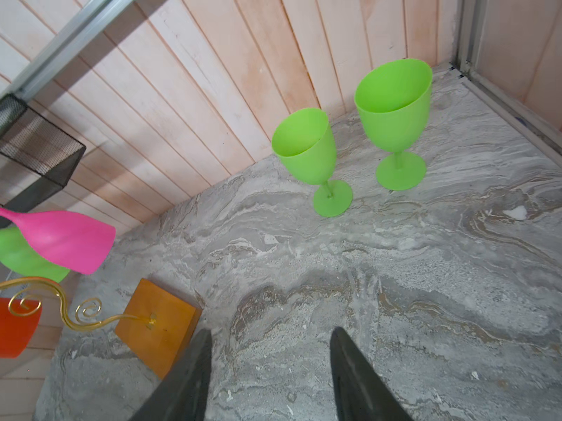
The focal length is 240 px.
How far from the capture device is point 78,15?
323mm

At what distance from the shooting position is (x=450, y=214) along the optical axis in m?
0.348

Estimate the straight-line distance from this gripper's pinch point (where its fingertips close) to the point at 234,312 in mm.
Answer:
365

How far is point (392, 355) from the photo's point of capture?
0.304 meters

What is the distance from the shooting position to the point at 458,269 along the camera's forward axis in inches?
12.38

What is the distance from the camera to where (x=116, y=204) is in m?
0.668

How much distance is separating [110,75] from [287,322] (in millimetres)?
530

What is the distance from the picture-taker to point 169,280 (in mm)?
540

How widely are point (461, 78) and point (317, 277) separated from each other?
1.442 ft

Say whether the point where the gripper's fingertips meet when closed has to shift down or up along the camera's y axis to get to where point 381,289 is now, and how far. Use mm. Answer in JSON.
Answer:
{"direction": "down", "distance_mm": 56}

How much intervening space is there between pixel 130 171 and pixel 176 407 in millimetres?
662

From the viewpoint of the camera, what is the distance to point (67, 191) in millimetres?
609

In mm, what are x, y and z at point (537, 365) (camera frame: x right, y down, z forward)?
(257, 146, 252)

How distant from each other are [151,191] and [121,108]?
0.235 meters

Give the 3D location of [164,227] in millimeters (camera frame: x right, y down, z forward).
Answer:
(-328, 45, 646)

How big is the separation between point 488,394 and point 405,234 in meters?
0.181

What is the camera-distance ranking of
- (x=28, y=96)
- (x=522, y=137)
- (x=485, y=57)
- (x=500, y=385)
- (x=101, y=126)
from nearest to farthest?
(x=500, y=385) → (x=522, y=137) → (x=28, y=96) → (x=485, y=57) → (x=101, y=126)

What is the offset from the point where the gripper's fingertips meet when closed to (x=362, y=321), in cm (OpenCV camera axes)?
(11.7, 9.6, 23.9)

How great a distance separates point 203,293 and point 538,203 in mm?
539

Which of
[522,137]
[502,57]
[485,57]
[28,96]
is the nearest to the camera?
[522,137]

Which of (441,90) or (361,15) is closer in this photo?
(361,15)

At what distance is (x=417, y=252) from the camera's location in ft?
1.127

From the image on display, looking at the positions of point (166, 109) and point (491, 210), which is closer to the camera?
point (491, 210)

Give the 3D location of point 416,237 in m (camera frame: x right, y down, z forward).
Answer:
(0.196, 0.037, 0.353)

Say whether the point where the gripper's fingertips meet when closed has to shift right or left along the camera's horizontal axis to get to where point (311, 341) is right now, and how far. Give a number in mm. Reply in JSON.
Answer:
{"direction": "right", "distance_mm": 49}

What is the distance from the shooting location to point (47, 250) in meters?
0.325

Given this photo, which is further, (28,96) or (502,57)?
(502,57)
